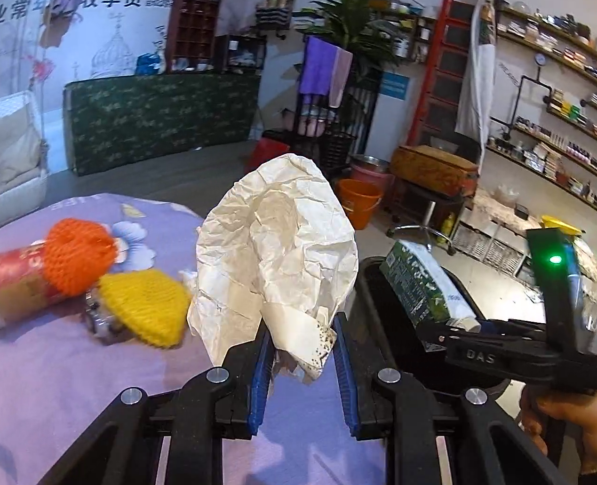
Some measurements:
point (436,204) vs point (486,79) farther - Point (436,204).
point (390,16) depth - 5.6 feet.
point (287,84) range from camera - 8.5 feet.
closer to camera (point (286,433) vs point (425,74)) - Point (286,433).
